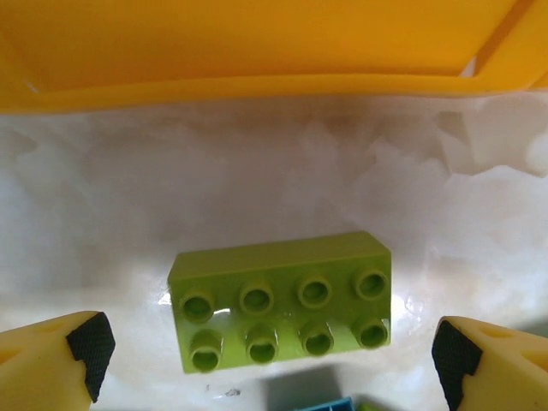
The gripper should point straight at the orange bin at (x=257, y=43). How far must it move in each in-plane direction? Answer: 0.00 m left, then 0.07 m up.
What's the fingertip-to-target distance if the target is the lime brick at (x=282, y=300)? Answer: 0.01 m.
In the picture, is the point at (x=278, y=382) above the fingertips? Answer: No.
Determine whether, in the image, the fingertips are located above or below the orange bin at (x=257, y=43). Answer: Below.
